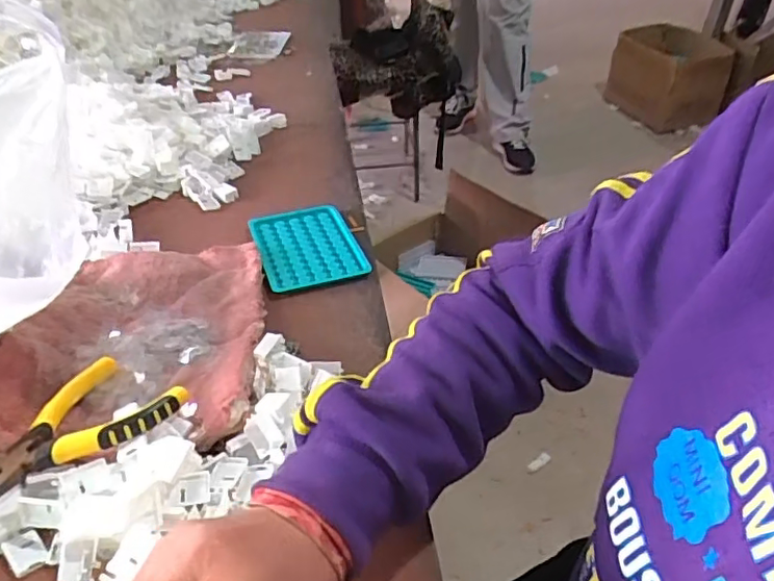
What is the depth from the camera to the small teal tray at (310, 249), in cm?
60.6
